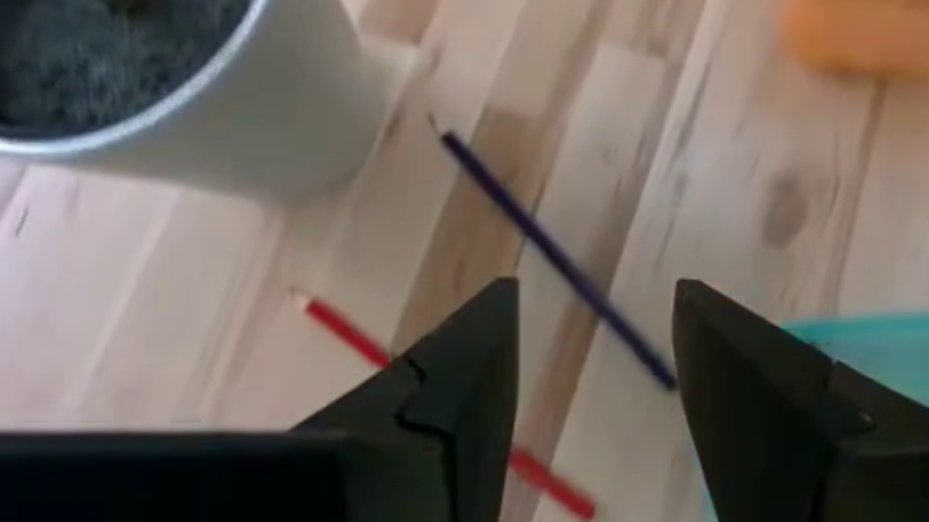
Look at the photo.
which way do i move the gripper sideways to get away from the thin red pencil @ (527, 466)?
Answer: Right.
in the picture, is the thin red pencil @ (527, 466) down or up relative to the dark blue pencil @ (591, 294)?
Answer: Down.
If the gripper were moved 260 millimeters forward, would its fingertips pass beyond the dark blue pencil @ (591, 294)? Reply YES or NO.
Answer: YES.
